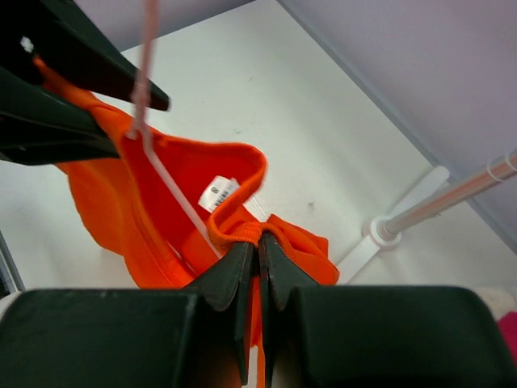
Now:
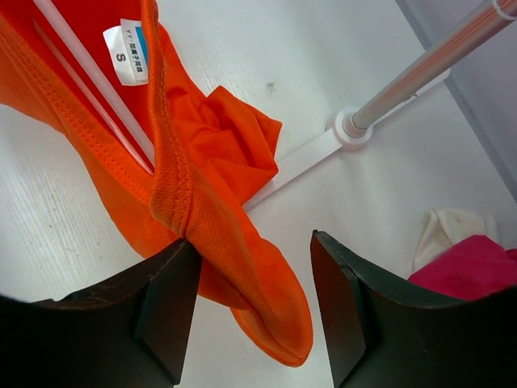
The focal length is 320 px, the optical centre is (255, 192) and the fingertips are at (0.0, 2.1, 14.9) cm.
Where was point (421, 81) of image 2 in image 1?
[444, 209]
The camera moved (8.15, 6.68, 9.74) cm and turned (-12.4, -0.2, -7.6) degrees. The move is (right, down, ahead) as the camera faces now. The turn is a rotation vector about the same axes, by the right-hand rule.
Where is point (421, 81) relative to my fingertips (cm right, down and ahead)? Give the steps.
Same point in image 1: (444, 209)
Lens distortion: small
Corrected for the turn = (444, 209) rotated by (12.4, 0.2, 7.6) degrees = (447, 165)
Parallax in y = 165 - 81 = 84 px
Pixels from centre = 165 - 192 = -27 px
Depth = (focal length · move down - pixels from centre · move ahead) / parallax = (320 · 6.68 - (-27) · 9.74) / 84 = (2137.6 - (-262.98)) / 84 = 2400.58 / 84 = 28.6 cm
Right of the camera ≈ 15.0 cm
Down from the camera ≈ -10.1 cm
From the fingertips = (right, down, depth) - fingertips = (15.0, -10.1, 28.6) - (0.0, 2.1, 14.9) = (15.0, -12.2, 13.7) cm
Between the fingers? no
